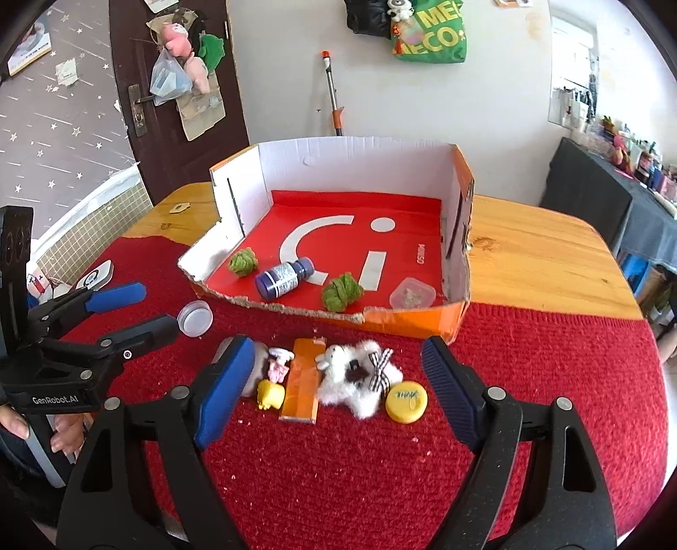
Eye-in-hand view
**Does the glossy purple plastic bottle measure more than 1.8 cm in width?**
Yes.

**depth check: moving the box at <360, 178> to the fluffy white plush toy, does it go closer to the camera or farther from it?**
closer

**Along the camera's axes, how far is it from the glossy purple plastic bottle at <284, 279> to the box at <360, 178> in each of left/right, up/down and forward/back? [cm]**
right: 8.7, up: 15.0 and forward: 11.0

